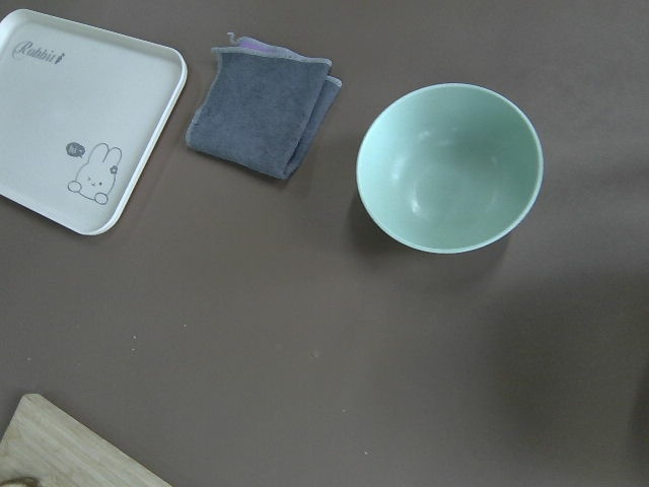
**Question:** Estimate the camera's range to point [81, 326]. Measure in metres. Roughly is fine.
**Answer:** Close to 0.47 m.

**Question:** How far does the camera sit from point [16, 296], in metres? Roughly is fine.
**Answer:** It's roughly 0.50 m from the lens.

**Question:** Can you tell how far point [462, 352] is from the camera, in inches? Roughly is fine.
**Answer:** About 15 in from the camera.

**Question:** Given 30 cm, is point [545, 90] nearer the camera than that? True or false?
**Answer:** false

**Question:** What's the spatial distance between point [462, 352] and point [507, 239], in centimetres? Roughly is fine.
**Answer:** That's roughly 10 cm.

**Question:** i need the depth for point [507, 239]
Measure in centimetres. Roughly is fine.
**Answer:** It's 38 cm away.

